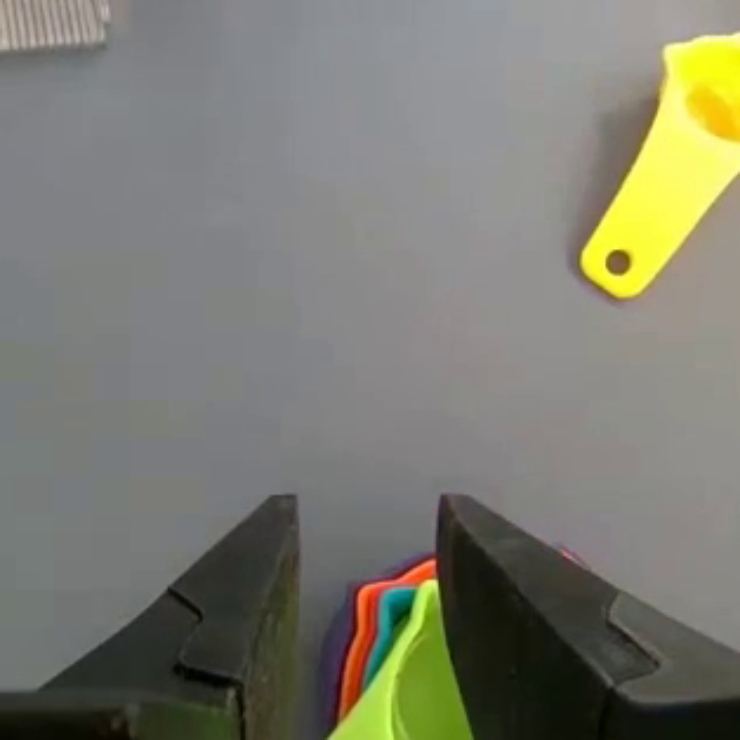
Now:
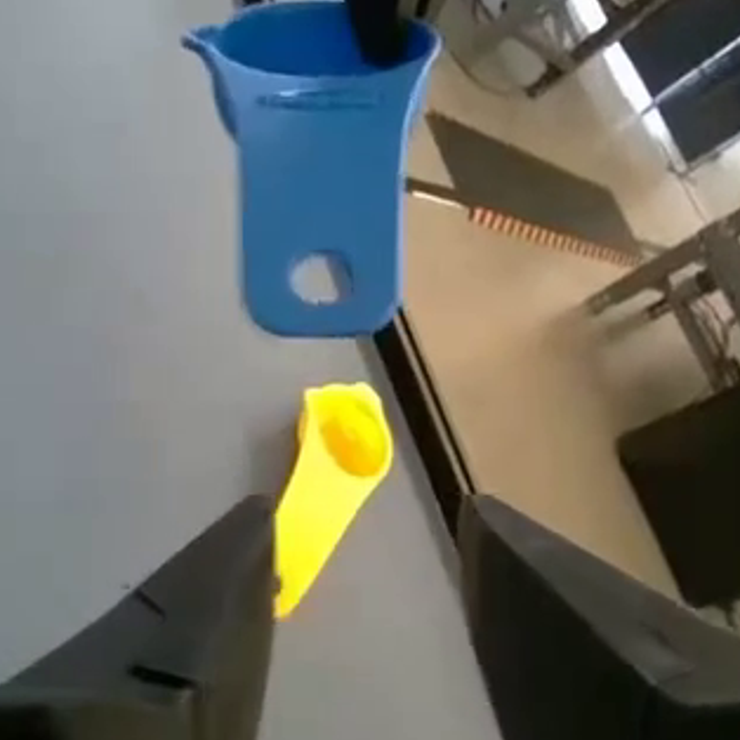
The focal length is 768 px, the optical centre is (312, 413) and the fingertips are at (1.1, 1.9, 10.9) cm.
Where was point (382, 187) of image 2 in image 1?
out of view
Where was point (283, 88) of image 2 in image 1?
out of view
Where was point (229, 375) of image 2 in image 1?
[583, 32]
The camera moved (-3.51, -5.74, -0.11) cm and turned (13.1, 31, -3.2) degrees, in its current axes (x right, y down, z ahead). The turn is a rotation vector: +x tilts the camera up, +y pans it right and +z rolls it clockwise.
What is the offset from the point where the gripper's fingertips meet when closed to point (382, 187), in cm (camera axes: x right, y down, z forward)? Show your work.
Match in image 1: out of view, so can't triangulate
Depth by eye ≈ 14.6 cm
Right of the camera = (x - centre x) * depth / focal length = (382 - 312) * 14.6 / 768 = 1.3 cm
Down from the camera = (y - centre y) * depth / focal length = (187 - 413) * 14.6 / 768 = -4.3 cm
From the fingertips = (right, down, depth) - fingertips = (1.3, -4.3, 14.6) - (1.1, 1.9, 10.9) = (0.2, -6.2, 3.7) cm
Would closing now pinch that exact spot? no
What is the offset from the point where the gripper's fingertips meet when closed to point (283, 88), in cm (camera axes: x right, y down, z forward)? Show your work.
Match in image 1: out of view, so can't triangulate
Depth by eye ≈ 16.2 cm
Right of the camera = (x - centre x) * depth / focal length = (283 - 312) * 16.2 / 768 = -0.6 cm
Down from the camera = (y - centre y) * depth / focal length = (88 - 413) * 16.2 / 768 = -6.9 cm
From the fingertips = (right, down, depth) - fingertips = (-0.6, -6.9, 16.2) - (1.1, 1.9, 10.9) = (-1.7, -8.8, 5.3) cm
Would closing now pinch that exact spot? no
